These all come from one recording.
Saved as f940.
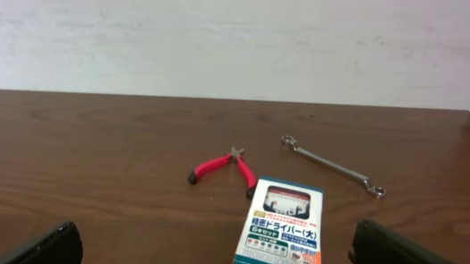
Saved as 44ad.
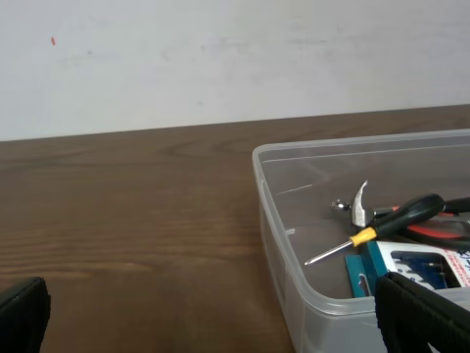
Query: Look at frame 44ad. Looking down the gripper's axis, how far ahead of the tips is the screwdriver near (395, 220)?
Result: about 19 centimetres
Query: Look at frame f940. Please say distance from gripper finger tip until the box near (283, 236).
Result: about 21 centimetres
